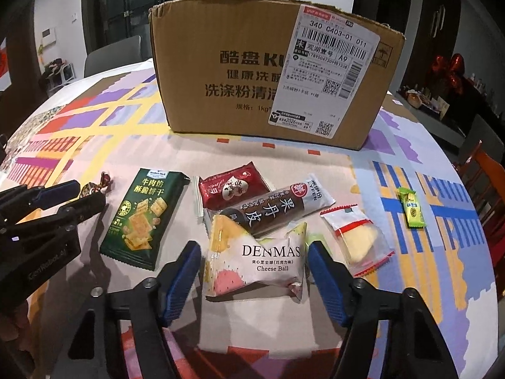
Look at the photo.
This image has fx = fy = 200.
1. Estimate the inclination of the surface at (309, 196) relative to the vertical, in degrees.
approx. 57 degrees
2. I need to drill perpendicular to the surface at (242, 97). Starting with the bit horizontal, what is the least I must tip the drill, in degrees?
approx. 3 degrees
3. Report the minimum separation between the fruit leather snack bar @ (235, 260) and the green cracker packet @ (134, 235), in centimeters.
approx. 3.7 centimetres
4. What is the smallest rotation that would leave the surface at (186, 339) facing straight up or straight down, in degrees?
approx. 0 degrees
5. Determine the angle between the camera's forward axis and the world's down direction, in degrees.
approx. 39 degrees
